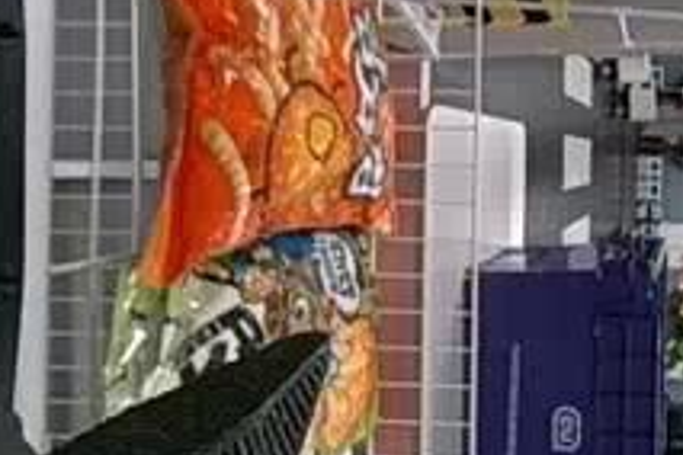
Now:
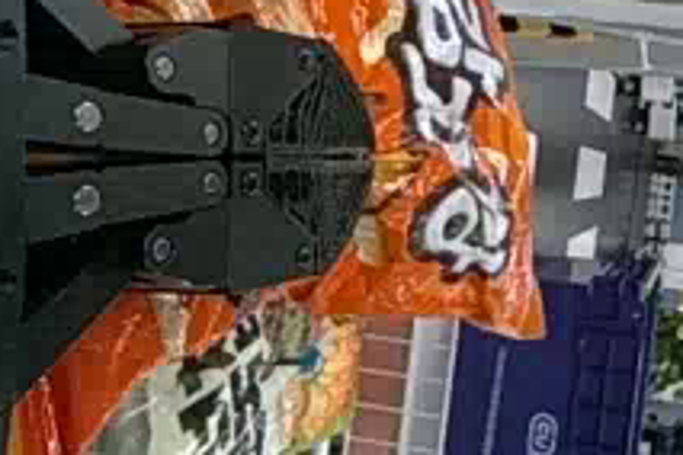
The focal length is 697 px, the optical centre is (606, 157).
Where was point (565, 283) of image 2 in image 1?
[566, 271]
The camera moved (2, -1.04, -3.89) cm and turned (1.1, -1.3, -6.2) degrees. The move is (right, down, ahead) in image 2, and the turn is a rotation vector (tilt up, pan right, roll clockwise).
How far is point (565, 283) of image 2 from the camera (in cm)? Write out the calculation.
In image 1: (566, 271)
Lens distortion: small
Corrected for the turn = (566, 271) rotated by (-1.1, 1.3, 6.2) degrees = (569, 280)
Shift in x = 569 - 565 = 4 px, too small to triangulate
Depth by eye ≈ 116.4 cm
